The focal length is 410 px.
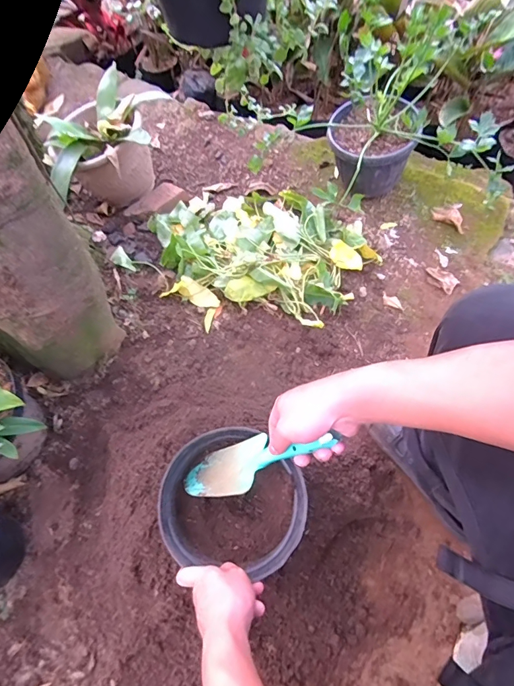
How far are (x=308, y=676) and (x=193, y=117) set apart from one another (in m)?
1.30

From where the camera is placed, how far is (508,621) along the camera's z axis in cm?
37.5

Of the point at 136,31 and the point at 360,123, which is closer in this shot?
the point at 360,123

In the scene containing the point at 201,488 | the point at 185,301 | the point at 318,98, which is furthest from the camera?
the point at 318,98

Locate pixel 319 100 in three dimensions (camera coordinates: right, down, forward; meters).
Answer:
(0.197, -0.766, 1.283)

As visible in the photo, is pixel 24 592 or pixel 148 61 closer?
pixel 24 592

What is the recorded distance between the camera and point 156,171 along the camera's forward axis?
3.579ft

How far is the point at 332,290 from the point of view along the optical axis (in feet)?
2.73

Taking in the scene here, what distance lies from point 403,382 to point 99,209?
93.1 cm

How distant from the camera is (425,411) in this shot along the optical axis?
32.1 centimetres

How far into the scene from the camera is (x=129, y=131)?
900mm

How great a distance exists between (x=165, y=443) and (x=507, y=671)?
1.425ft

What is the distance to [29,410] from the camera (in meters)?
0.73

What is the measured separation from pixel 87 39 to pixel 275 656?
1929 millimetres

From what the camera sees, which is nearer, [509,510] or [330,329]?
[509,510]

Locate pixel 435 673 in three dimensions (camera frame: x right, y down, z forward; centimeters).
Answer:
(24.8, 45.7, 56.2)

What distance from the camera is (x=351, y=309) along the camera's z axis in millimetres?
832

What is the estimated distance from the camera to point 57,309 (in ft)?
2.00

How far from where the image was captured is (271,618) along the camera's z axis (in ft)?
1.86

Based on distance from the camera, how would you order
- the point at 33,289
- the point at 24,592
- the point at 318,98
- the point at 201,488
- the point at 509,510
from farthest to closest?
the point at 318,98, the point at 24,592, the point at 33,289, the point at 201,488, the point at 509,510

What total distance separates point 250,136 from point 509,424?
1018mm

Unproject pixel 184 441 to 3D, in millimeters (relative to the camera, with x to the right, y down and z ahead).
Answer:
(-104, 141, 582)

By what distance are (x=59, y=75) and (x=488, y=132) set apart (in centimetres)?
138.3
